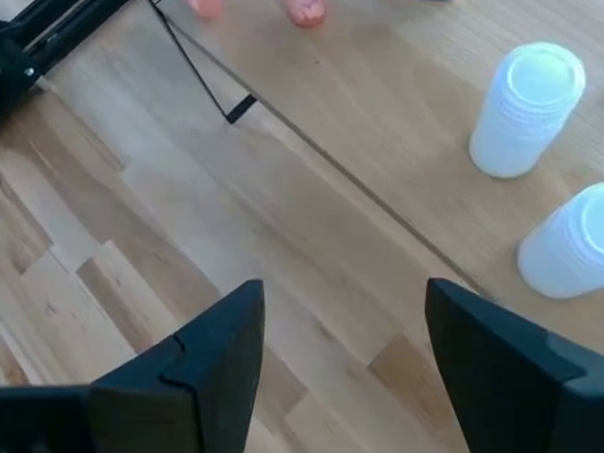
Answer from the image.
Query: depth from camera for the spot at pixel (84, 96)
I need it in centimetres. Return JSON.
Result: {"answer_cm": 46.7}
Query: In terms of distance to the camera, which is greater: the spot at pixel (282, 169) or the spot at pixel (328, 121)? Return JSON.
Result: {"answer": "spot at pixel (282, 169)"}
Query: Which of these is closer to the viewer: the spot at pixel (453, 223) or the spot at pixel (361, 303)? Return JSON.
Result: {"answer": "spot at pixel (453, 223)"}
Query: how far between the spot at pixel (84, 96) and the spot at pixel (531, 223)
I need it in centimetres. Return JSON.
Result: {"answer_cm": 45.6}
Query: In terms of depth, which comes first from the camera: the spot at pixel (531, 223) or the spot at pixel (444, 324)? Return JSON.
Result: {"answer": "spot at pixel (444, 324)"}
